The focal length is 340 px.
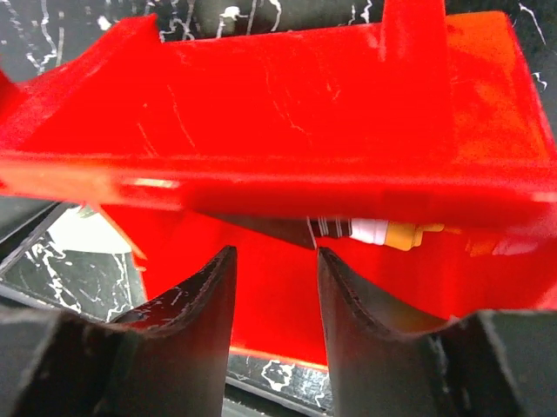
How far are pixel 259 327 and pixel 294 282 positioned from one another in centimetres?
2.6

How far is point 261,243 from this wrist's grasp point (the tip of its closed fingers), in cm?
3.0

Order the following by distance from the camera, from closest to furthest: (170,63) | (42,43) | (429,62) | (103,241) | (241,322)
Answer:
(429,62), (170,63), (241,322), (42,43), (103,241)

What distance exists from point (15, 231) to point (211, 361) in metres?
0.10

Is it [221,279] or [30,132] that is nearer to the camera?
[30,132]

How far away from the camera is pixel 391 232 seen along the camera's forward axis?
15.2 cm

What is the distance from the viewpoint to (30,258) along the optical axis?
30.5 cm

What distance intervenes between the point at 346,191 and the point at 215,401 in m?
0.08

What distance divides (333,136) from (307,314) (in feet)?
0.31

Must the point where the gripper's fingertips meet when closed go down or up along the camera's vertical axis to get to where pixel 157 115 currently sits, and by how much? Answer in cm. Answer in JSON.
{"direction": "up", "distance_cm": 4.5}

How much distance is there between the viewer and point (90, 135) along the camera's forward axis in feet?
0.27

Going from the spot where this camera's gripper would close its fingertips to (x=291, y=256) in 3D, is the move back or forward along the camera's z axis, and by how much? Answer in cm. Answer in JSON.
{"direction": "forward", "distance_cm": 2.0}

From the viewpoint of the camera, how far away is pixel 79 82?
9.1cm

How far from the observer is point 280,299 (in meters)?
0.15

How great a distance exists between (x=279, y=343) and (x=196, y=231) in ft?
0.27

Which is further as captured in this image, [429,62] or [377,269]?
[377,269]

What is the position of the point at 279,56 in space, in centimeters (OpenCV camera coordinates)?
(-0.1, -4.5, 9.9)

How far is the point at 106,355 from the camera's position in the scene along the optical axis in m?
0.04

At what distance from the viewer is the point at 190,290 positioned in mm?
96

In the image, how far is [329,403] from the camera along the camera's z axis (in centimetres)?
27.5

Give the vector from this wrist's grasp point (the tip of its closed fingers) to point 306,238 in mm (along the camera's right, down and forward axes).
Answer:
(14, -7, 15)

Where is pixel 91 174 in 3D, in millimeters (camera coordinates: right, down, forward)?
(-37, -7, 66)

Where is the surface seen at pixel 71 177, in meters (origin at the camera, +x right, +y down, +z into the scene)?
(-0.042, -0.007, 0.068)

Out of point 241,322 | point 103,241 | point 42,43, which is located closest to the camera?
point 241,322

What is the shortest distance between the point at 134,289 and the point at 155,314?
0.23 meters

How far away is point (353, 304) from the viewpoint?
0.280ft
